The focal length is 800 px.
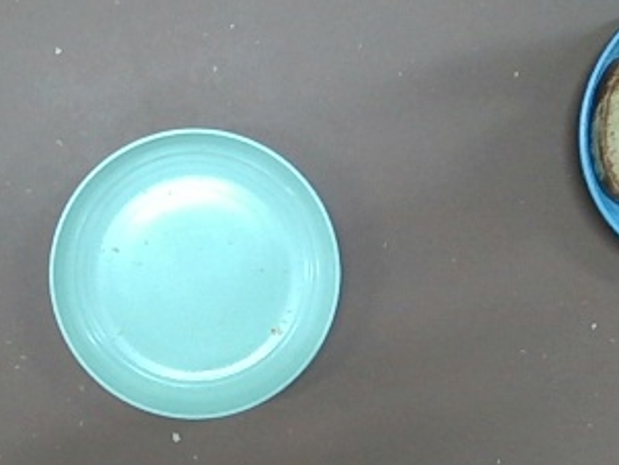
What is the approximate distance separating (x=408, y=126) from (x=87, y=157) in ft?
0.74

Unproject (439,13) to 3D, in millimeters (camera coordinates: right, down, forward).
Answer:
(86, -149, 581)

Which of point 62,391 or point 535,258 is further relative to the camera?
point 535,258

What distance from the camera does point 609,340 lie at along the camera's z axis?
605 mm

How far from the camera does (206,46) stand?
555 millimetres

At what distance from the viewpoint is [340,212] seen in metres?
0.57

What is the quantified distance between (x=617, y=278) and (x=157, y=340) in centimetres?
33.2

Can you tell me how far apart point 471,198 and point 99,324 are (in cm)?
27.6

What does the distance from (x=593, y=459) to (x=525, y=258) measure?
0.16 meters

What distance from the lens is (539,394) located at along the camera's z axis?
0.60m

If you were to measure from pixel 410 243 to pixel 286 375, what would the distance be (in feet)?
0.42

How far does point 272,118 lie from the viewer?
56.4cm

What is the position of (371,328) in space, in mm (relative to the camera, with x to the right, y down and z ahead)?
(43, 69, 578)

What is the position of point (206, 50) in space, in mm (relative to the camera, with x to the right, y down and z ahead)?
(-72, -124, 555)

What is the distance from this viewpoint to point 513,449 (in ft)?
1.96

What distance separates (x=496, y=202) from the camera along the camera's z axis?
59.0 cm

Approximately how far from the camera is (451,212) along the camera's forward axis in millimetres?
585

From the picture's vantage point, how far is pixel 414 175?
580mm

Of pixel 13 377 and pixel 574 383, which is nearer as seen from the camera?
pixel 13 377

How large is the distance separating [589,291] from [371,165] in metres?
0.18

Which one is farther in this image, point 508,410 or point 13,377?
point 508,410
